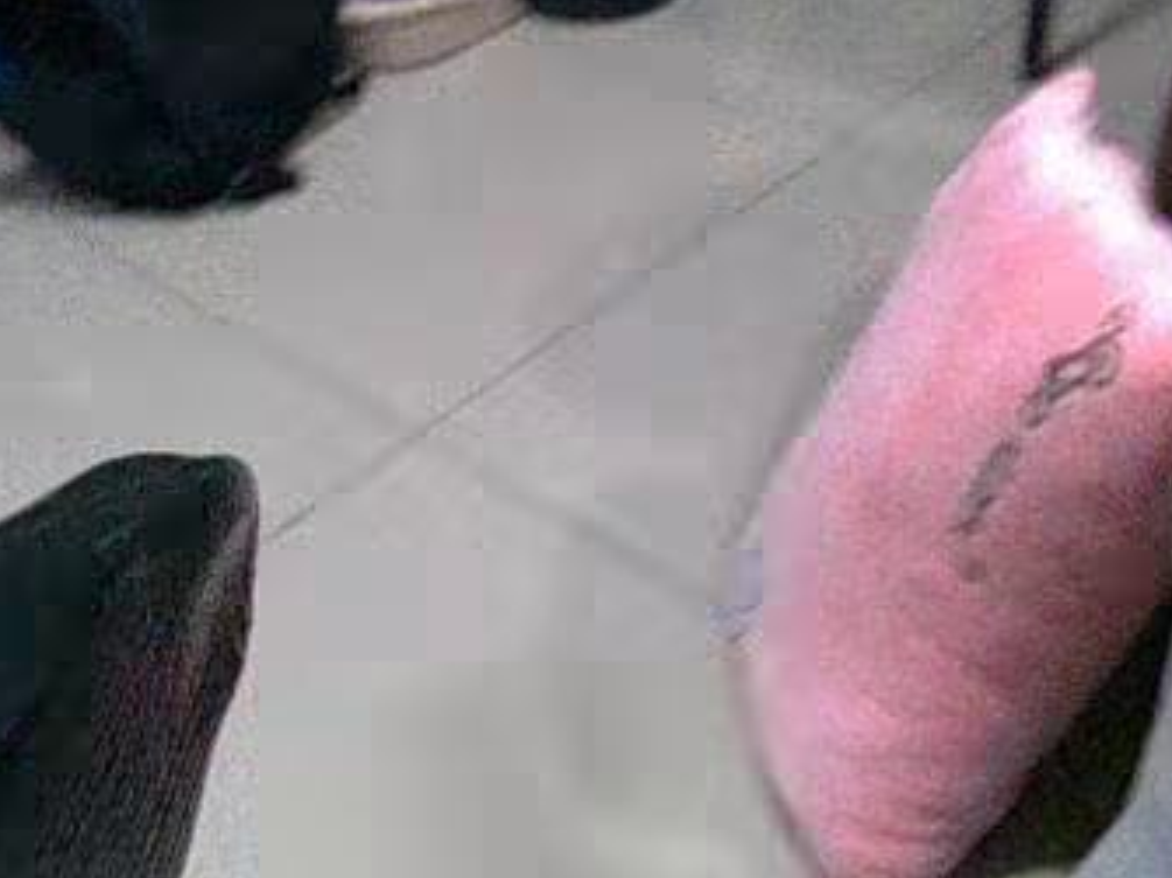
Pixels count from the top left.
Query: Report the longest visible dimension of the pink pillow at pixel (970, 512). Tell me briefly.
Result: Approximately 347 millimetres.
